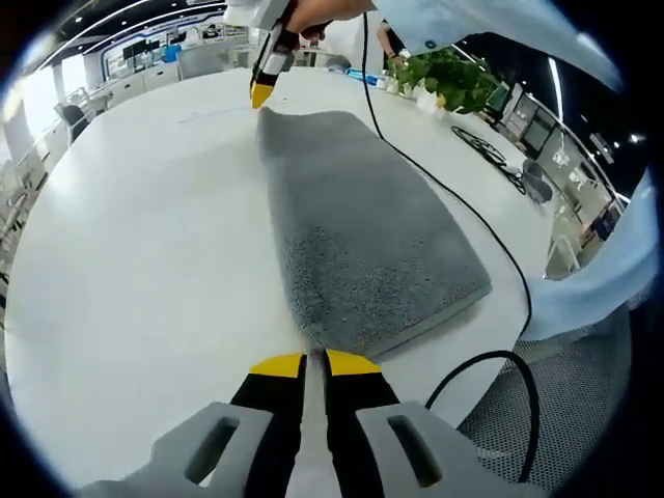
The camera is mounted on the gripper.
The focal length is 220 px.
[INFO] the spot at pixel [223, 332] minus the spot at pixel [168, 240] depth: -1.2 in
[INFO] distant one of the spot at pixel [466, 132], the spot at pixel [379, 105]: the spot at pixel [466, 132]
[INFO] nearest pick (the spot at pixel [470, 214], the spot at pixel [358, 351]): the spot at pixel [358, 351]
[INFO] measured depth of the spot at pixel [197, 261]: 6.1 in
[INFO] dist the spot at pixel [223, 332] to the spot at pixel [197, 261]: 2.5 in
